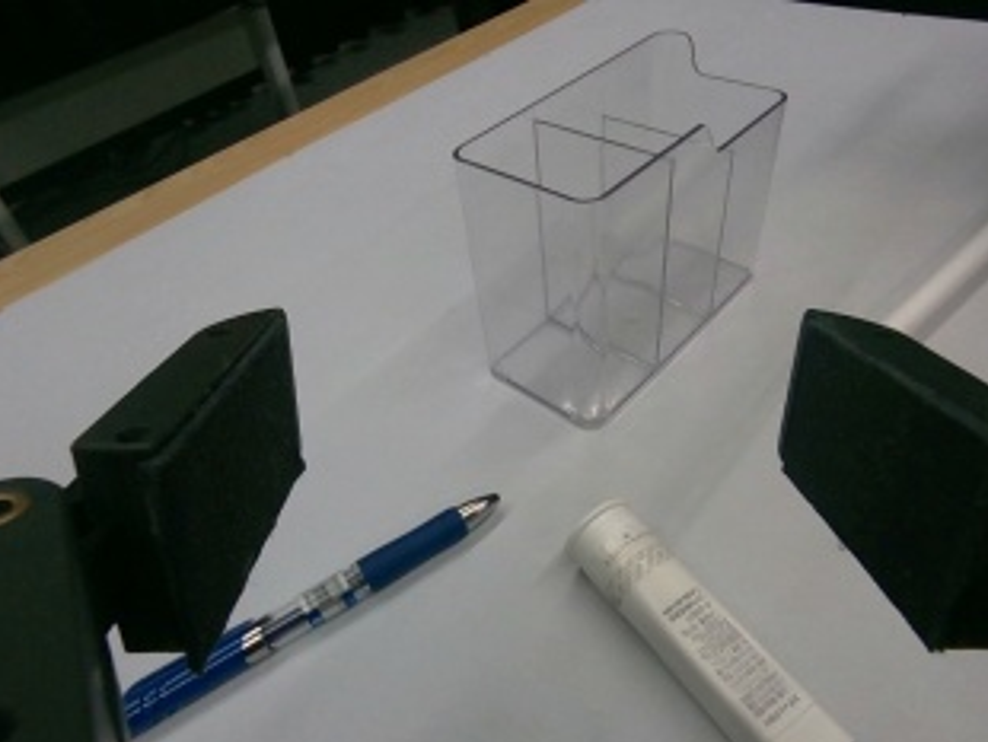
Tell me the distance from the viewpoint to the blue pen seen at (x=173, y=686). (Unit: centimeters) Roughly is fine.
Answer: Approximately 21 centimeters
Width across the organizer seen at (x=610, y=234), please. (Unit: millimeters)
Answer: Approximately 145 millimeters
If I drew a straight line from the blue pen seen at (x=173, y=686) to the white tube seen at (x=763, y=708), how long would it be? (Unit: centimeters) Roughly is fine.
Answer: Approximately 17 centimeters
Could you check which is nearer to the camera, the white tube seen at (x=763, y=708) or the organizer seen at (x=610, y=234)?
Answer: The white tube
